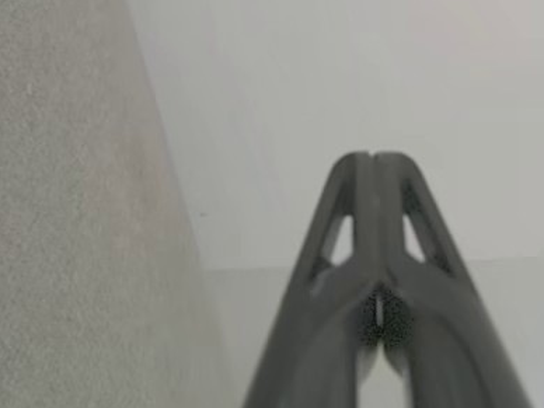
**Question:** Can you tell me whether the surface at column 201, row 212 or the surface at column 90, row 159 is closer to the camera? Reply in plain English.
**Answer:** The surface at column 90, row 159 is nearer the lens.

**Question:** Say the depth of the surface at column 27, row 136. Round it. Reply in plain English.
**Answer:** About 30 centimetres.

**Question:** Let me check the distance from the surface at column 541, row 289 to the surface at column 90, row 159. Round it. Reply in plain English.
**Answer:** ~70 centimetres

